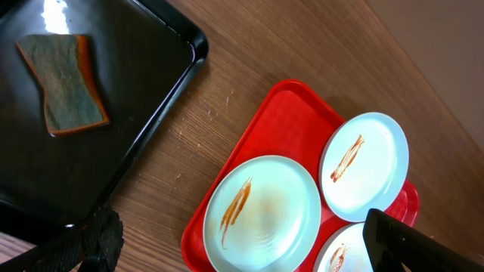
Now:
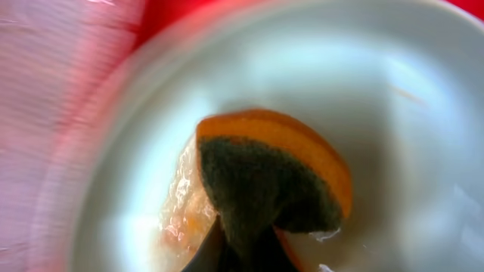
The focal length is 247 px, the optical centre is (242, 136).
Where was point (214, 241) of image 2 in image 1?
on the gripper
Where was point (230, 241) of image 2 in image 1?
on the gripper
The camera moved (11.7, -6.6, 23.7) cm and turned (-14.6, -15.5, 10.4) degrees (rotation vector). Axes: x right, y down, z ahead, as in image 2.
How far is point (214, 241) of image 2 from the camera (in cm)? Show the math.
Match in image 1: it moves with the camera, so can't triangulate
Depth by eye ≈ 6.8 cm
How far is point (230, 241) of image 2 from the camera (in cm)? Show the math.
Match in image 1: it moves with the camera, so can't triangulate
Depth by eye ≈ 6.9 cm
